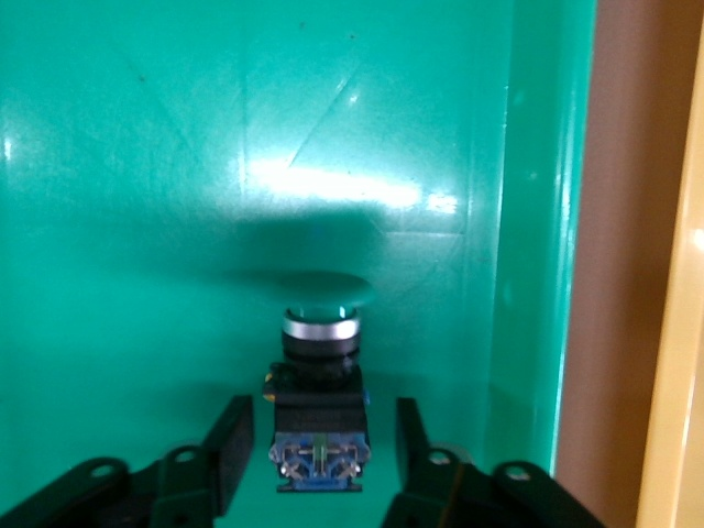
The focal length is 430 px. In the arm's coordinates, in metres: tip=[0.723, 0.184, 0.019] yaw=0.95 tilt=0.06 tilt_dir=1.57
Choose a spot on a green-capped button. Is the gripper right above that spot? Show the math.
Green-capped button: pixel (320, 389)
Going straight down, the gripper lands at: (326, 420)
Error right in the picture ≈ -0.002 m
Error up in the picture ≈ 0.015 m
Picture right, in the arm's axes = (cos(yaw), sin(yaw)) = (cos(0.95), sin(0.95)) = (0.582, 0.813)
Picture up, in the arm's axes = (-sin(yaw), cos(yaw)) = (-0.813, 0.582)
Move = error right * picture right + error up * picture up = -0.002 * (0.582, 0.813) + 0.015 * (-0.813, 0.582) = (-0.013, 0.007) m
New position = tip + move = (0.723, 0.184) + (-0.013, 0.007) = (0.710, 0.191) m
Length of the move = sqrt((-0.013)^2 + 0.007^2) = 0.015 m
Lined up (within 0.02 m)? 0.015 < 0.02, so yes
